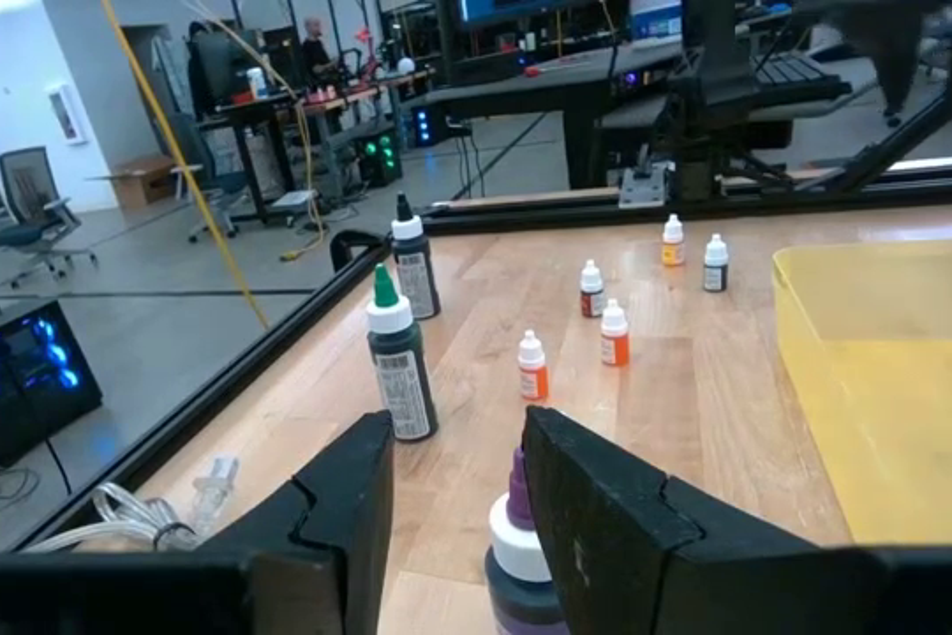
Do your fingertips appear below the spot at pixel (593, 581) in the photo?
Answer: No.
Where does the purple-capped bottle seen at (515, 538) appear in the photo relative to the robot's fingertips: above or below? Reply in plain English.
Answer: The purple-capped bottle seen at (515, 538) appears below the robot's fingertips in the photo.
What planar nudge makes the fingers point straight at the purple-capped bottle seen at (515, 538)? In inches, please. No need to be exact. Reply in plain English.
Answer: 1 inch right and 4 inches down should do it.
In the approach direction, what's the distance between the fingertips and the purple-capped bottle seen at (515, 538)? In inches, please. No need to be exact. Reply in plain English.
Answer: 3 inches more.
